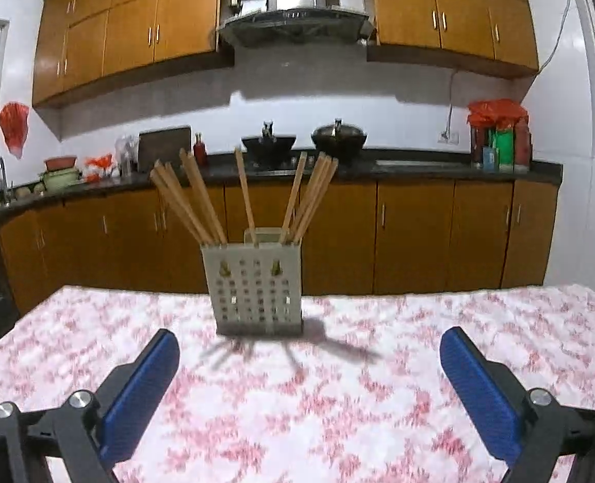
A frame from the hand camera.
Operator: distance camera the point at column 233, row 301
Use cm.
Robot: approximately 44 cm
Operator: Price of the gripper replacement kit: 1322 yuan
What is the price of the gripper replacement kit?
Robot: 1322 yuan
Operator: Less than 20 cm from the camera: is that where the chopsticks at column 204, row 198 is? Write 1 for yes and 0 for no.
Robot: 0
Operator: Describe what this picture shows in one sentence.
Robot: Between two dark gripper fingers with blue pads, a pale holder full of chopsticks stands on a pink-and-white patterned surface, with a kitchen counter and brown cabinets behind it.
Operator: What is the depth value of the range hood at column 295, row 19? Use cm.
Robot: approximately 141 cm
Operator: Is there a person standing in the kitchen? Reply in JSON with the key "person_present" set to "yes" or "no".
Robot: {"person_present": "no"}
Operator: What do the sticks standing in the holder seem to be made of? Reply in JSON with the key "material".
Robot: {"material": "wood or bamboo"}
